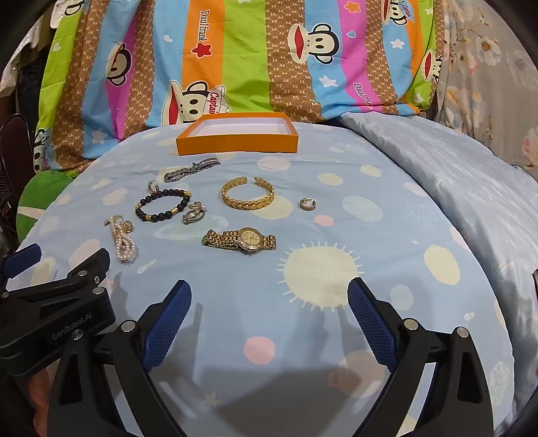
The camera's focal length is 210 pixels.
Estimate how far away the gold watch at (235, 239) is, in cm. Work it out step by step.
Actual size ≈ 6.4 cm
Opposite edges: (202, 239), (275, 239)
Apparent size = 275 - 202 = 73 px
Depth = focal length × actual size / apparent size = 210 × 6.4 / 73 = 18.4 cm
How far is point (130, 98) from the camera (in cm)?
50.6
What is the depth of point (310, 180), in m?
0.263
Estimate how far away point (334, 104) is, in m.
0.526
